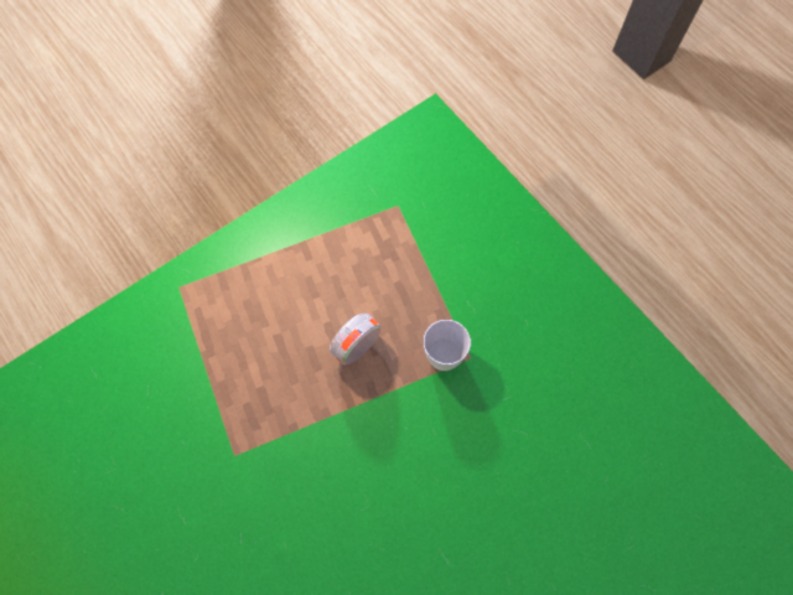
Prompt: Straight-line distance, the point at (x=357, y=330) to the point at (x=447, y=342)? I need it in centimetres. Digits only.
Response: 16.5

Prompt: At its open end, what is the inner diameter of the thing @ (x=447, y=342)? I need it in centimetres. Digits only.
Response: 6.9

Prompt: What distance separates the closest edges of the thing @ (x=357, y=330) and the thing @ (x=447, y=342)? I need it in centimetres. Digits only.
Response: 7.2

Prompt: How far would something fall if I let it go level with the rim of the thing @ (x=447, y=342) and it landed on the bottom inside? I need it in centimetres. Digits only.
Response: 6.8

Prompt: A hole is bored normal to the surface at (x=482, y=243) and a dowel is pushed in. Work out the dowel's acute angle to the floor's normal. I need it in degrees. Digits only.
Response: 0

